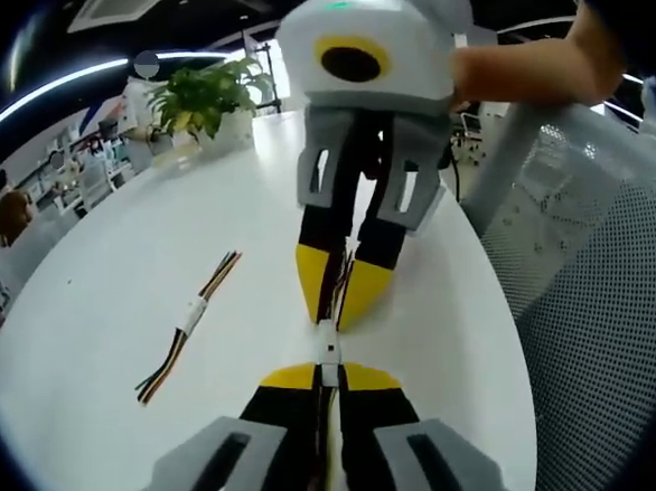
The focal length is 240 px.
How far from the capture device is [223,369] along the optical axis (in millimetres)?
125

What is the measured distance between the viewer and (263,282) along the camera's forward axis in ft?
0.61

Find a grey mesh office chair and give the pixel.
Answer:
(602, 290)

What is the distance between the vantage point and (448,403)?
0.309 ft

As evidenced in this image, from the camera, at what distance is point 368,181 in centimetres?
32.2

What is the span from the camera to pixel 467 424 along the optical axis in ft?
0.27

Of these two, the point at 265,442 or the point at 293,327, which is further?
the point at 293,327

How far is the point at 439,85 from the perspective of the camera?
0.07 meters

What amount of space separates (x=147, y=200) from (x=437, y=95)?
1.989 ft

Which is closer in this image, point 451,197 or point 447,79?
point 447,79

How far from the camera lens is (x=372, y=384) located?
8.1 cm

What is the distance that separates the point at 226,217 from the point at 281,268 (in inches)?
5.59

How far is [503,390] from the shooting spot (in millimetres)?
89

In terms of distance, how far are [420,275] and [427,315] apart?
39 mm

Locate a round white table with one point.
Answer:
[112,280]

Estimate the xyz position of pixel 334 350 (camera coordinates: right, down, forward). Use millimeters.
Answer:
(3, 61, 128)

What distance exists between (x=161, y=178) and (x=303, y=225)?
72.2cm

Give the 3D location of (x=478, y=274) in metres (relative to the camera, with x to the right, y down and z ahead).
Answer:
(0.123, 0.023, 0.165)

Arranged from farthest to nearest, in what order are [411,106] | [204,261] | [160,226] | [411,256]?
[160,226]
[204,261]
[411,256]
[411,106]

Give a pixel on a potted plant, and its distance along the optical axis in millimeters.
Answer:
(207, 101), 507 millimeters
